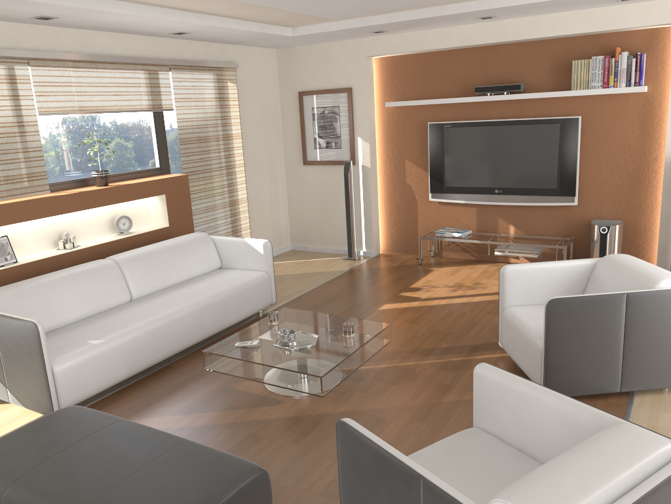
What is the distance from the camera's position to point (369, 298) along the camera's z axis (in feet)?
18.0

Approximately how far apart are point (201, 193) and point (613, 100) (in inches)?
166

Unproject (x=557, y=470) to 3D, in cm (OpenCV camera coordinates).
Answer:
(63, 62, 166)

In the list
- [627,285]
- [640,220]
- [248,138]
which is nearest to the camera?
[627,285]

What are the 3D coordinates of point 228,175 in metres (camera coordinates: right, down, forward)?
(-1.20, -0.85, 6.49)

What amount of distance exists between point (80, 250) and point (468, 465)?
3.83 meters

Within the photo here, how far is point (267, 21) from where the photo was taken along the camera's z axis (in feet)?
18.0

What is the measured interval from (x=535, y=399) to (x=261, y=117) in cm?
545

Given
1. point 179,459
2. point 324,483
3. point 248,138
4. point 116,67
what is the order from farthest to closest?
1. point 248,138
2. point 116,67
3. point 324,483
4. point 179,459

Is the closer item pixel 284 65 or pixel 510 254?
pixel 510 254

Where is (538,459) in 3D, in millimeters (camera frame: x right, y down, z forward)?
(791, 809, 2266)

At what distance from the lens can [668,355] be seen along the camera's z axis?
335 centimetres

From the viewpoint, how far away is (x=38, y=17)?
418cm

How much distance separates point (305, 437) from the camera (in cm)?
320

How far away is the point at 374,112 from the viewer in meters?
6.79

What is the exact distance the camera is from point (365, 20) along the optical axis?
557cm

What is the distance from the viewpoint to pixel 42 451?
2.56 metres

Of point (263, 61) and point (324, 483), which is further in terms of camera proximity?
point (263, 61)

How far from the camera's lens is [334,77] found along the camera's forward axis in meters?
6.77

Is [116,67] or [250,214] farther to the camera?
[250,214]

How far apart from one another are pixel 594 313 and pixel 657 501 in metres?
1.74

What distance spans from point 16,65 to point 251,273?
2.43 meters

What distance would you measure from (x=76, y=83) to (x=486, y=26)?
3.86 meters
